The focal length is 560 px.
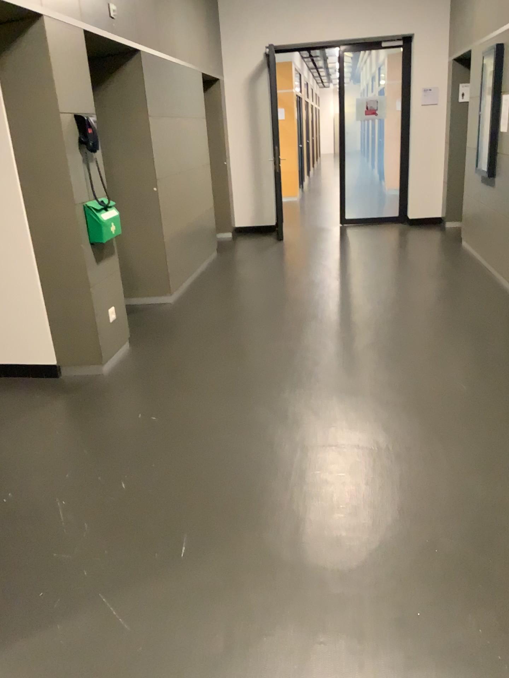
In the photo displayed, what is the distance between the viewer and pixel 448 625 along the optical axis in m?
1.69

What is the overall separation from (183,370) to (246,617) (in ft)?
6.60

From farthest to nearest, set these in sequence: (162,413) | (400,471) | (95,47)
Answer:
1. (95,47)
2. (162,413)
3. (400,471)

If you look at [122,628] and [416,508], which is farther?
[416,508]

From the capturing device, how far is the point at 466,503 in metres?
2.20

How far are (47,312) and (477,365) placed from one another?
2.67 meters

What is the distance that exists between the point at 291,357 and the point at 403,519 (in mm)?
1685

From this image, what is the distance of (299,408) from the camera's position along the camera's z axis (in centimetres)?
304

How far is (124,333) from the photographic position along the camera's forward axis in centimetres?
407

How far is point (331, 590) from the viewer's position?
1.83 meters

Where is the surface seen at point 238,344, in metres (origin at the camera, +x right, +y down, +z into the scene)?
(-0.10, 0.09, 4.00)

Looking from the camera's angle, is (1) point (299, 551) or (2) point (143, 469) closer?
(1) point (299, 551)

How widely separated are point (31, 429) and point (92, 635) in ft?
5.00

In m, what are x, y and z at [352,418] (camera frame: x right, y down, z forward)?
(0.51, 0.45, 2.89)

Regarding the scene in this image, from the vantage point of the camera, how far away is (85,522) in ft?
7.40

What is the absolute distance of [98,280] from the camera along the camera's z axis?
3664mm

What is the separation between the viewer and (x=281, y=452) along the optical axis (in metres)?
2.64

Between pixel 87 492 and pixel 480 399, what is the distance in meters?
2.01

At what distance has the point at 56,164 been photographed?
10.6 ft

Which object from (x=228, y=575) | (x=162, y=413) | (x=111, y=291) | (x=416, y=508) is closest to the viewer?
(x=228, y=575)

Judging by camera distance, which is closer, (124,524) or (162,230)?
(124,524)

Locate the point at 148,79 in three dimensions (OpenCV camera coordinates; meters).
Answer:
(-0.86, -2.08, 4.64)

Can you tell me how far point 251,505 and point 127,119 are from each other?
11.7ft
